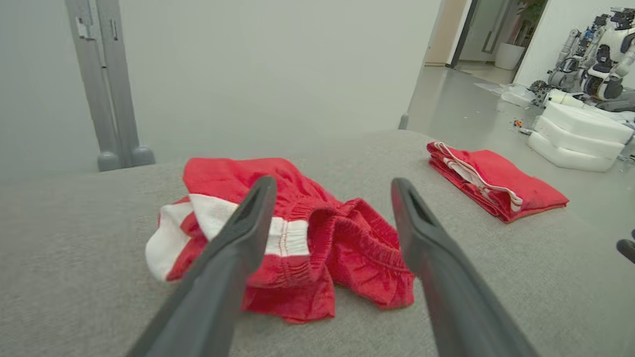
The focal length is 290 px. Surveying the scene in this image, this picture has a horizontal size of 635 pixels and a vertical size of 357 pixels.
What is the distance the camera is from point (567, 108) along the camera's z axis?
1.669m

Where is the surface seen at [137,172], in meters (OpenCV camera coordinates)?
(-0.223, -0.008, 0.360)

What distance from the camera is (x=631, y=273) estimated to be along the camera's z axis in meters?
0.373

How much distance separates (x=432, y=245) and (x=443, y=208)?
337mm

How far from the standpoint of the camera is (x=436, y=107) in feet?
8.551

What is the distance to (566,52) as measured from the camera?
9.702ft

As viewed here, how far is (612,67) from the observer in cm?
189.9

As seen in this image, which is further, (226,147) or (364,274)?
(226,147)

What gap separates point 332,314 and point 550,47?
172.11 inches

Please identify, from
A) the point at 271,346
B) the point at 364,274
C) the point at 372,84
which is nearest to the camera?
the point at 271,346

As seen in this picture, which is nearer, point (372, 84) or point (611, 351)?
point (611, 351)

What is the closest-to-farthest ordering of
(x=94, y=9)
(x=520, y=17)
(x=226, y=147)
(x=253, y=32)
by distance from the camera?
(x=94, y=9) → (x=253, y=32) → (x=226, y=147) → (x=520, y=17)

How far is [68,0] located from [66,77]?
131 millimetres

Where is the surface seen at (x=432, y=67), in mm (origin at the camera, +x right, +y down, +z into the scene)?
(1682, -1625, 4144)

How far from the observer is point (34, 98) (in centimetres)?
50.1

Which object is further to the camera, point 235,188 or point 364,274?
point 364,274

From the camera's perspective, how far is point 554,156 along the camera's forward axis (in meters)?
1.653

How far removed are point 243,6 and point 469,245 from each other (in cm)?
64.3

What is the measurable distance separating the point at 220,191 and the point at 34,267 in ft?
0.602

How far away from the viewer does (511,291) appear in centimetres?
28.9

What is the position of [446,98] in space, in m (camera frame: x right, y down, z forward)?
(1.313, -0.820, 2.899)

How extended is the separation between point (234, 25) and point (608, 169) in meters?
2.307

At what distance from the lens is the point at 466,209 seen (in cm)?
39.7
